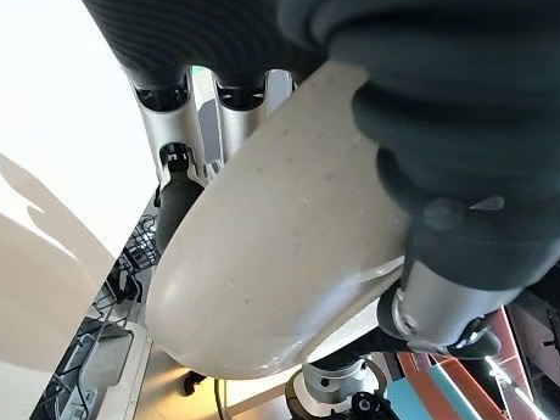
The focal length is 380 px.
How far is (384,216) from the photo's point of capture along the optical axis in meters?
0.081

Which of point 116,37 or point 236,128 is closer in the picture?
point 116,37

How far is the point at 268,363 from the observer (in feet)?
0.343

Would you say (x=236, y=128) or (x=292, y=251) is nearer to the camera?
(x=292, y=251)

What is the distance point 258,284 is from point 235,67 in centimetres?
5.4

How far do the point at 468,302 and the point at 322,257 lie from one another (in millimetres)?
33

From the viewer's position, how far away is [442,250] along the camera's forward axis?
2.87 inches

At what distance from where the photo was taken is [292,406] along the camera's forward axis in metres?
0.352

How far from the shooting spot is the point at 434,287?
0.270 ft

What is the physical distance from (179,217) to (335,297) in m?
0.065

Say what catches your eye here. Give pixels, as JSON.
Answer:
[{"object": "plate", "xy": [275, 252]}]

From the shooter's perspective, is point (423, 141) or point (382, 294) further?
point (382, 294)

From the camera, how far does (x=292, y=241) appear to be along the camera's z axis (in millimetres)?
85

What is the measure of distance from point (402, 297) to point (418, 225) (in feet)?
0.091

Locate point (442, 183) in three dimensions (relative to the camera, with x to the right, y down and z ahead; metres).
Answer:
(0.026, -0.004, 0.063)

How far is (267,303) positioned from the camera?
91 mm

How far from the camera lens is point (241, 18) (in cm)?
8.0

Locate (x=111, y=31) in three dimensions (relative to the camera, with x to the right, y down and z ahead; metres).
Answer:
(-0.037, -0.039, 0.088)
